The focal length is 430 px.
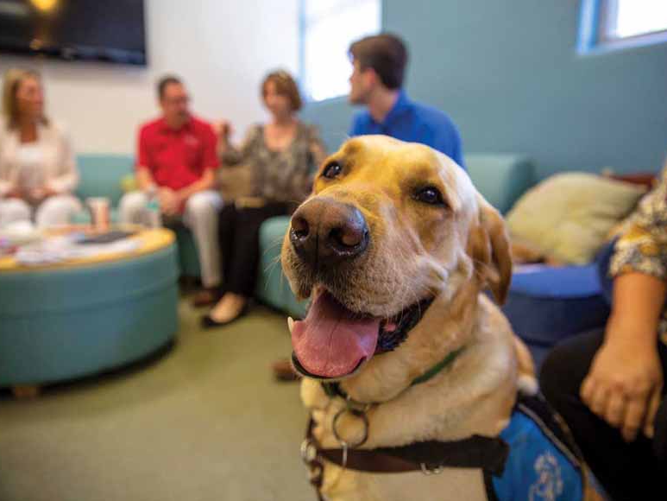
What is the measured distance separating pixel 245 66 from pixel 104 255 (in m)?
3.83

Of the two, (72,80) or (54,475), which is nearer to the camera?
(54,475)

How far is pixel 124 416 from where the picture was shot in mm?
1718

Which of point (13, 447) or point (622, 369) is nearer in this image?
point (622, 369)

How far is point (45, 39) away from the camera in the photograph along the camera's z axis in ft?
12.5

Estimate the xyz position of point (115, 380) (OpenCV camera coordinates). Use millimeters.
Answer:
(-1002, 596, 1986)

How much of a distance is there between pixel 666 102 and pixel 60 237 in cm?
311

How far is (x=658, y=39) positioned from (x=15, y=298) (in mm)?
3107

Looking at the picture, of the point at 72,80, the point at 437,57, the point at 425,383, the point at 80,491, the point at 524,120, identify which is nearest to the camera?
the point at 425,383

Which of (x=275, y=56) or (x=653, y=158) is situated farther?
(x=275, y=56)

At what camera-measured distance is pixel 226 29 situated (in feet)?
15.9

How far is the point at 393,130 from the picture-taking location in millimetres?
1561

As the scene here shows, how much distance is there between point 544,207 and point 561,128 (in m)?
0.67

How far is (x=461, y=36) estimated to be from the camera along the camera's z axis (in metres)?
3.04

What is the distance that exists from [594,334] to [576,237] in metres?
1.04

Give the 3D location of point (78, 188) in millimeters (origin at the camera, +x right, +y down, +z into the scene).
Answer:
(-2172, -526, 3693)

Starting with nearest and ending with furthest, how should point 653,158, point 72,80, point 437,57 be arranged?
point 653,158, point 437,57, point 72,80

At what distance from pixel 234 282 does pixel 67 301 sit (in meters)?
1.07

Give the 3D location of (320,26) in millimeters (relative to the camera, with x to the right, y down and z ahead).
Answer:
(-154, -2657, 5141)

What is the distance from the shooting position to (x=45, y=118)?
3088 millimetres

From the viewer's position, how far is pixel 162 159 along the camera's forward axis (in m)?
3.47

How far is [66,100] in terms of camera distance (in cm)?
406

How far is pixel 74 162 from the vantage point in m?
3.28
